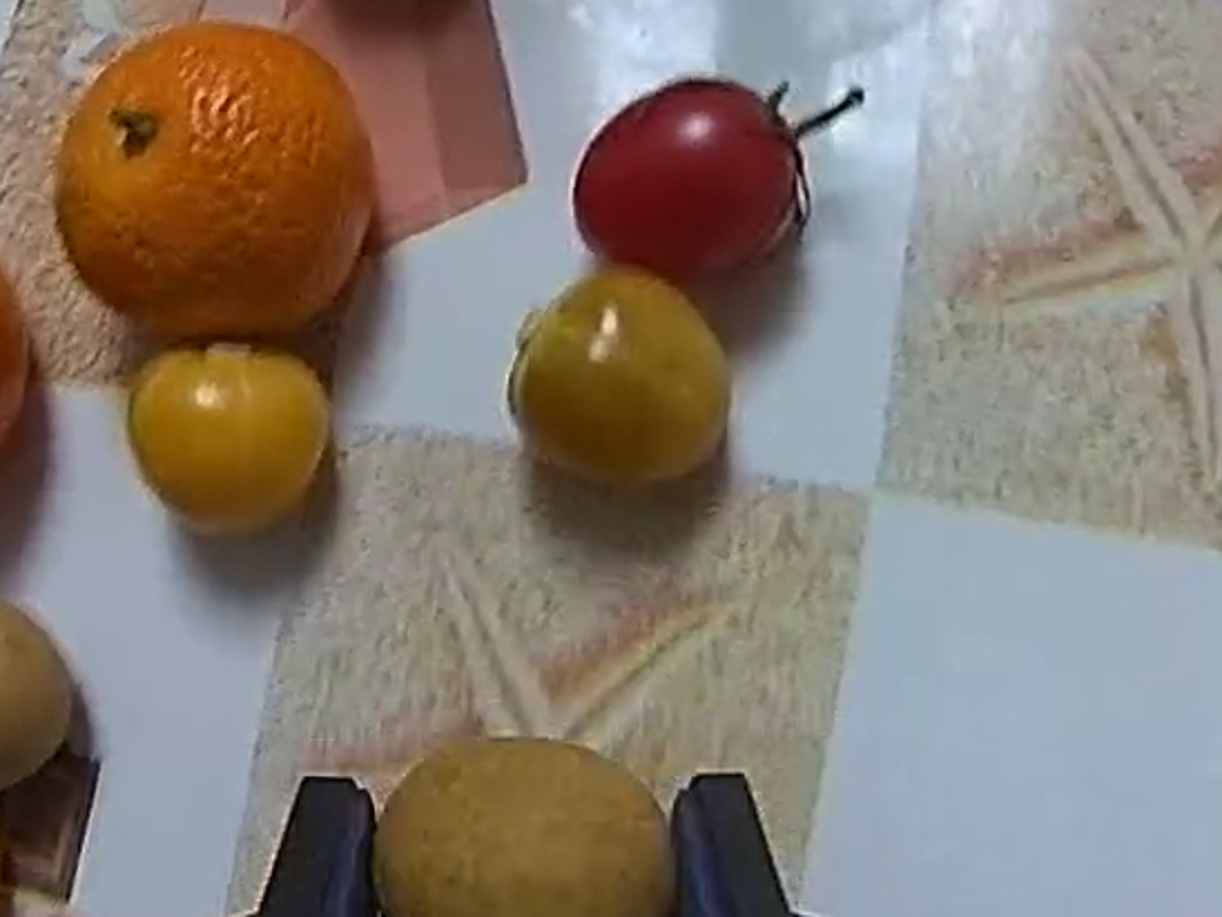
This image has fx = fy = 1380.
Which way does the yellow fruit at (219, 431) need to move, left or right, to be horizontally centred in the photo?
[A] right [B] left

A

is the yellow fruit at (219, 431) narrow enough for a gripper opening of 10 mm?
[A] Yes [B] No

B

